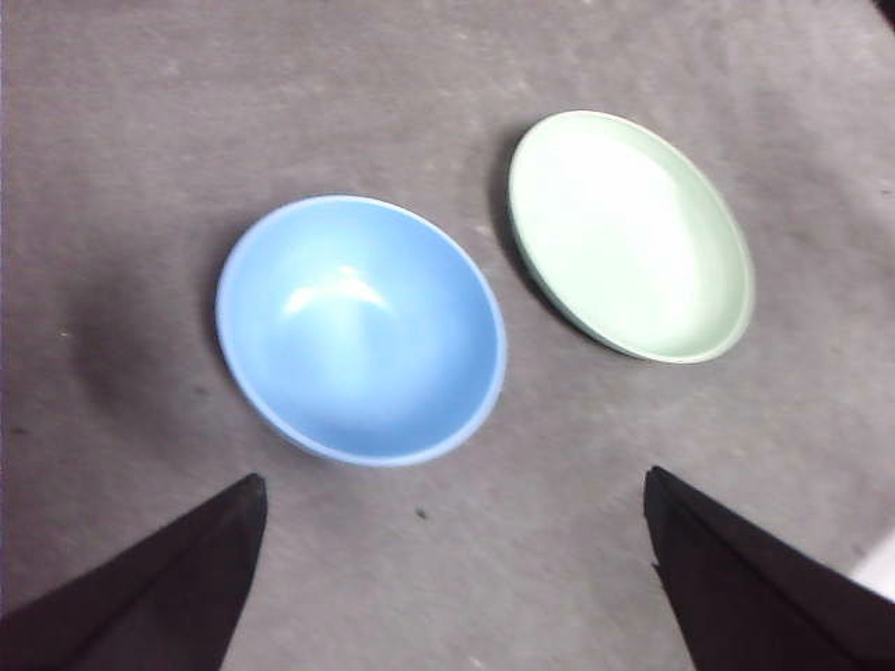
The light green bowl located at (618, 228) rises 2.3 centimetres from the work surface.
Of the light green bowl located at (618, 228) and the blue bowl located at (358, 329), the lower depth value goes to the blue bowl.
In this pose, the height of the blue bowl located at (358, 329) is 5.4 centimetres.
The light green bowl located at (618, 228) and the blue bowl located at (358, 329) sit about 22.9 centimetres from each other.
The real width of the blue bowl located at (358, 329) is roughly 14.2 centimetres.
